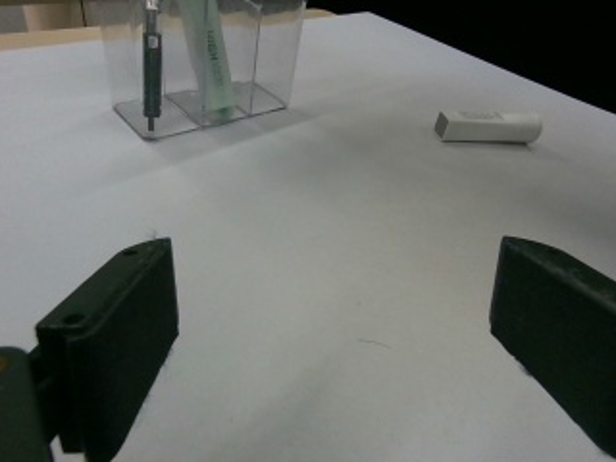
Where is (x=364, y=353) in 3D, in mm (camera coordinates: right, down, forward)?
(25, 54, 183)

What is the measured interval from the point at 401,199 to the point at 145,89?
177 mm

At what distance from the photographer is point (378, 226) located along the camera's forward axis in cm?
25.2

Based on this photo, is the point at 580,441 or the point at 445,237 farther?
the point at 445,237

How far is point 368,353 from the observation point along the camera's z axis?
184mm

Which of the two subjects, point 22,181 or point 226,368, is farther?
point 22,181

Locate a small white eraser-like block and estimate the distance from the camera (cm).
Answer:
[489,126], 34.7 cm

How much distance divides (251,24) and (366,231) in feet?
0.512

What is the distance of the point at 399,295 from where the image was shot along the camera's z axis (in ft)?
0.699

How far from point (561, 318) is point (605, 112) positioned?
0.504m

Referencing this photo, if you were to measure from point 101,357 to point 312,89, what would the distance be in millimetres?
362

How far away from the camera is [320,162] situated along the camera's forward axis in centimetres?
29.4

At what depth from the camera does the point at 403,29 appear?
1.971 ft

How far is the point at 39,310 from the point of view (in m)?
0.170

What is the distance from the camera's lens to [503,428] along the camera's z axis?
168 millimetres

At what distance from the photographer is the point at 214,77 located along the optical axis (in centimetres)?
27.9

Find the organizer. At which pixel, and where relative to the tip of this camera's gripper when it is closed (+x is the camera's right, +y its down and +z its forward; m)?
(212, 66), offset (-0.070, -0.115, 0.158)

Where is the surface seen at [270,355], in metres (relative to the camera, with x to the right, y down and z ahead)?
(-0.016, 0.052, 0.174)

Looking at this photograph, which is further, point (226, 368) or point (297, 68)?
point (297, 68)
